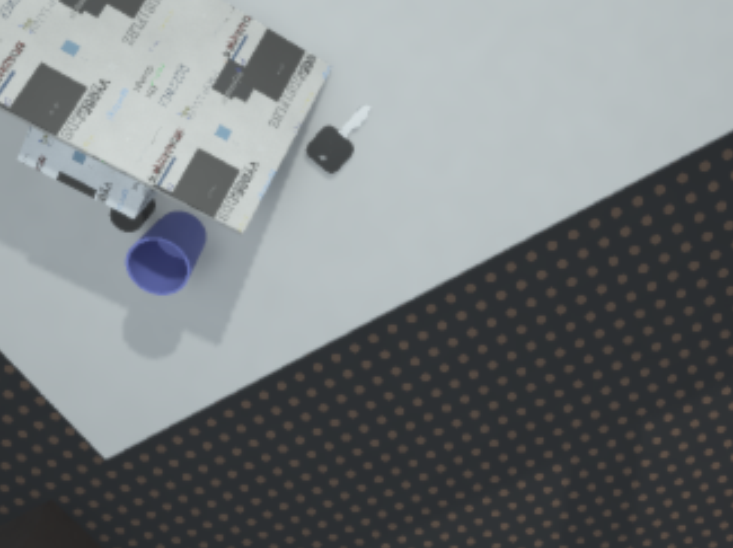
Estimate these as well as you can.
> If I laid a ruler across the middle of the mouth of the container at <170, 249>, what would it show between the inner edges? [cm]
3.2
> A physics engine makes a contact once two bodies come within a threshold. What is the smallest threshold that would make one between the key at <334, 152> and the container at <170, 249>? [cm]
8.0
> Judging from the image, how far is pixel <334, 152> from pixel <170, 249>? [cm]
12.0
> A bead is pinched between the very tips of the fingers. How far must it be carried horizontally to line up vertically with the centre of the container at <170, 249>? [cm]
16.6
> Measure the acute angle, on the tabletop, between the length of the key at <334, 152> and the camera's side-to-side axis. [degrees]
49
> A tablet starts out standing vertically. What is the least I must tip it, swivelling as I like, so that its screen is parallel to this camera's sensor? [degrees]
65
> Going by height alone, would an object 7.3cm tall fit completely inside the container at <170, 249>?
No
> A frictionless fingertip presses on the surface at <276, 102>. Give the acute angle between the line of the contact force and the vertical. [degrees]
42
